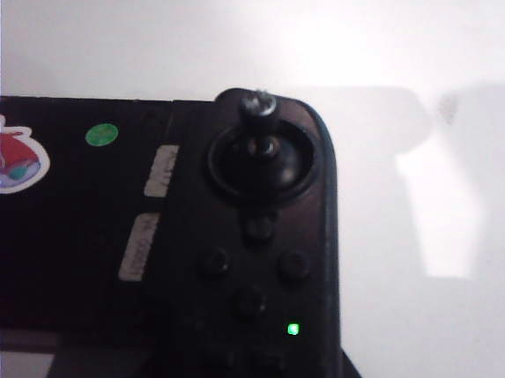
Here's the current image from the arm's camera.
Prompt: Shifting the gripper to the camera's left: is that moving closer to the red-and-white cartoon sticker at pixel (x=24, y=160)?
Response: yes

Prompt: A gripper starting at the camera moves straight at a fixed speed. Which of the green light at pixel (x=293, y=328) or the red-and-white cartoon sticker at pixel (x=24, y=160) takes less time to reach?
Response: the green light

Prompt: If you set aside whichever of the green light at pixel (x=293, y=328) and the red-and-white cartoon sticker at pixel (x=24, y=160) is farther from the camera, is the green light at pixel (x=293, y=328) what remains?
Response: yes

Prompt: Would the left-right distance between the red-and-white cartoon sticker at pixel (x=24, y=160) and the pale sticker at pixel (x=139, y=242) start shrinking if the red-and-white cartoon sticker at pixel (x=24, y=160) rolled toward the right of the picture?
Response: yes

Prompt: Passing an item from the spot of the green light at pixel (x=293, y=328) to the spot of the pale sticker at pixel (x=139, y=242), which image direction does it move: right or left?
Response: left

